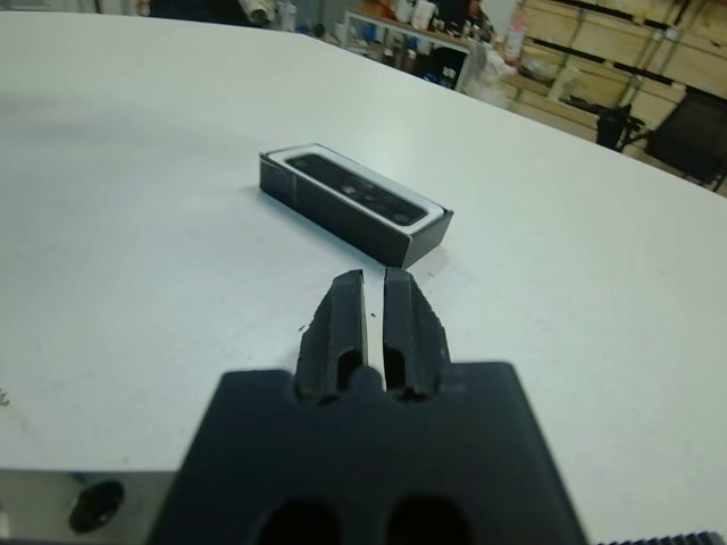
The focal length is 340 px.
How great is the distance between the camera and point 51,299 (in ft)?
0.374

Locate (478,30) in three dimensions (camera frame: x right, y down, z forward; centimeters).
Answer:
(101.3, -256.8, 328.5)

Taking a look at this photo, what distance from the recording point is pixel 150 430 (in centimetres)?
9.0

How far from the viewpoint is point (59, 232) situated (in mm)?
139

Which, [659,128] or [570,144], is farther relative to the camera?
[659,128]

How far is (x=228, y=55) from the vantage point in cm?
48.4

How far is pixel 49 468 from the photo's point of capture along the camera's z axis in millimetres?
77

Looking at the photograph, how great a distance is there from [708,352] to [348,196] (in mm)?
212

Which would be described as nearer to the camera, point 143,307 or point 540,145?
point 143,307

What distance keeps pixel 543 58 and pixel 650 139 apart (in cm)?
114.9

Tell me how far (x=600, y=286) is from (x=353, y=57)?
744mm

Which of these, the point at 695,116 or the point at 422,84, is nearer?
the point at 422,84

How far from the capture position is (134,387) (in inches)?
3.86

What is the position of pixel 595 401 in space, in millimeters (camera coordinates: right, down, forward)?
(89, 44, 135)

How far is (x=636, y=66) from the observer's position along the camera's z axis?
7.916 feet

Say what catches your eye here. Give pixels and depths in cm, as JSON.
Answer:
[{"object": "box", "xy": [353, 211], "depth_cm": 17.0}]

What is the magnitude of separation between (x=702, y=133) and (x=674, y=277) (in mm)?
2724

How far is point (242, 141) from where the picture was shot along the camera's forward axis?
0.835 ft
